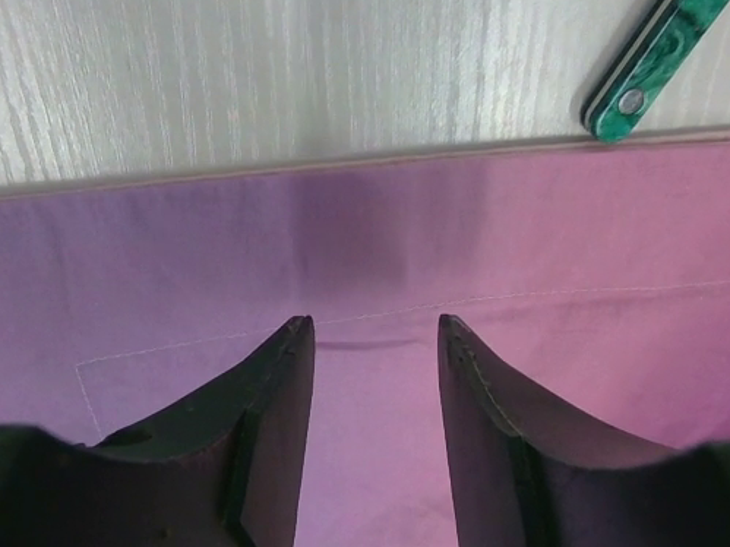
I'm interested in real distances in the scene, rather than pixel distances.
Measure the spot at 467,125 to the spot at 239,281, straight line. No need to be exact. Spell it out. Three inches
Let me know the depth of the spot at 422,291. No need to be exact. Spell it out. Six inches
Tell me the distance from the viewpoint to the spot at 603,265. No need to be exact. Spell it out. Seven inches
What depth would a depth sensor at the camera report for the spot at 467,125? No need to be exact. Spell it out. Five inches
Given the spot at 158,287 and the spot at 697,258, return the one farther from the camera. The spot at 697,258
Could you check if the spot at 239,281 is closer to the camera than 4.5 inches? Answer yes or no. No
